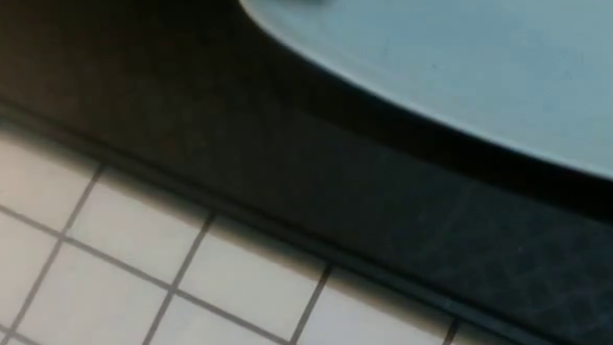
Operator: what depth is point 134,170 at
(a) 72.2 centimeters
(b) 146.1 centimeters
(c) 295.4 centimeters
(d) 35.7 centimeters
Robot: (d)
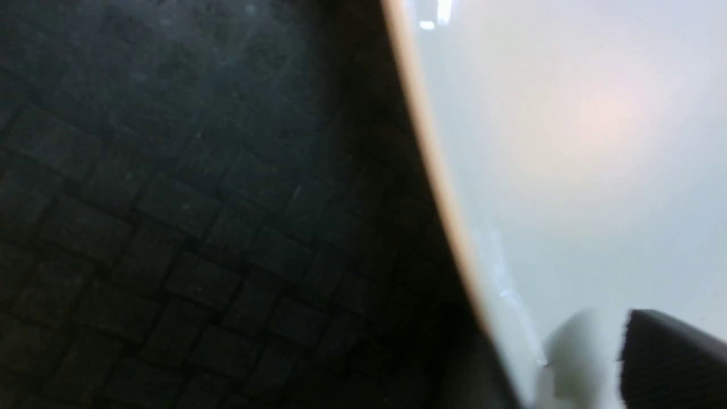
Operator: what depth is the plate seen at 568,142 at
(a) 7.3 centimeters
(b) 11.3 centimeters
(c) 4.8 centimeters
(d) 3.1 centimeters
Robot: (b)
